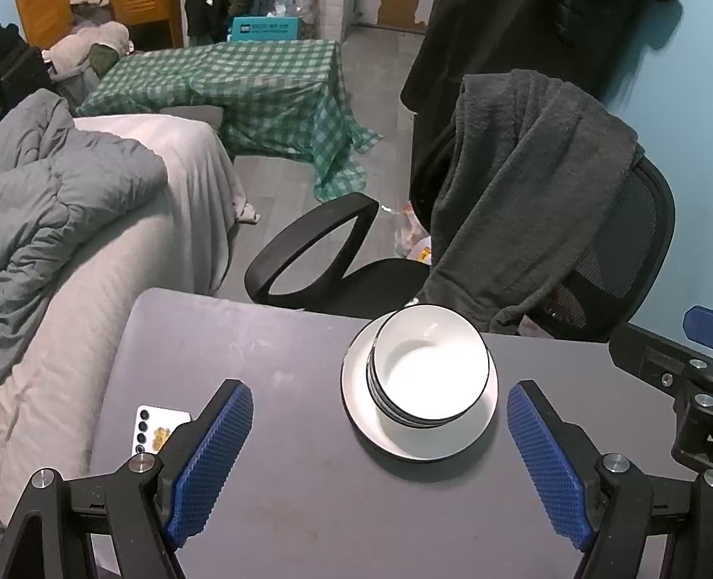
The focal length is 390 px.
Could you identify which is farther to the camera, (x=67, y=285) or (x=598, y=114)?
(x=67, y=285)

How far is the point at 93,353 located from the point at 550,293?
89.3 cm

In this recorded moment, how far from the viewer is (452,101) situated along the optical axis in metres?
0.94

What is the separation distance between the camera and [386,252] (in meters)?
1.31

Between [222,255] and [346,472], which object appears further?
[222,255]

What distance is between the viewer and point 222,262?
3.989ft

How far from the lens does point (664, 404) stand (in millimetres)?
416

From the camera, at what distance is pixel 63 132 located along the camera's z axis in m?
0.87

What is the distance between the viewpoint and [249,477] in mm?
361

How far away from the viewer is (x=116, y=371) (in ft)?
1.29

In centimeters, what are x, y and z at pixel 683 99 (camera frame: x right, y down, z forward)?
(67.2, -39.4, 50.6)

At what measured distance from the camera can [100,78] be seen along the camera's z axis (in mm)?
1268

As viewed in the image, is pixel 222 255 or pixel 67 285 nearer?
pixel 67 285

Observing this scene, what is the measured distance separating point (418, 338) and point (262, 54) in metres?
1.52

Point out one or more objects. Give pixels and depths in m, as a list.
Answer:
- grey table (319, 515): 0.348 m
- white plate (411, 443): 0.345 m
- grey robe (530, 208): 0.531 m

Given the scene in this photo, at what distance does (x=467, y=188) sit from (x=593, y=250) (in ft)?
0.73

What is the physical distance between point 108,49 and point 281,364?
177.5cm

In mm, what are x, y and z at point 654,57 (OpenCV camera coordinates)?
(682, -538, 565)
